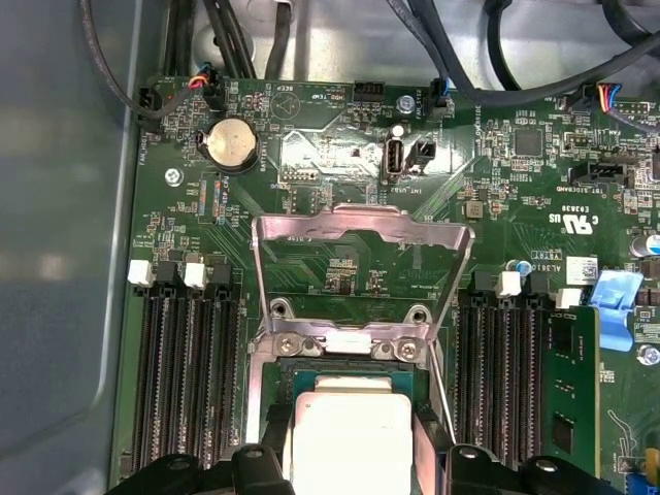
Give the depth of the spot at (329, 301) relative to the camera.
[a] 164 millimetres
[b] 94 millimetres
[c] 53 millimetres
[a] 164 millimetres
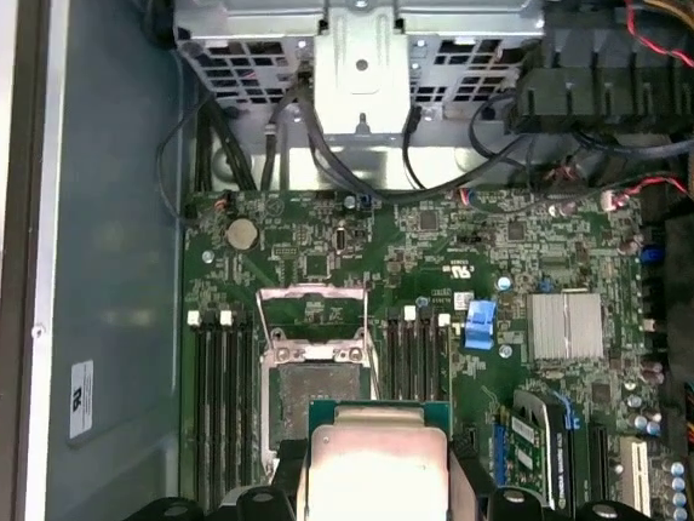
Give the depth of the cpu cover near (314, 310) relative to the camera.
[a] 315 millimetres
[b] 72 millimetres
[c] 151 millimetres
[a] 315 millimetres
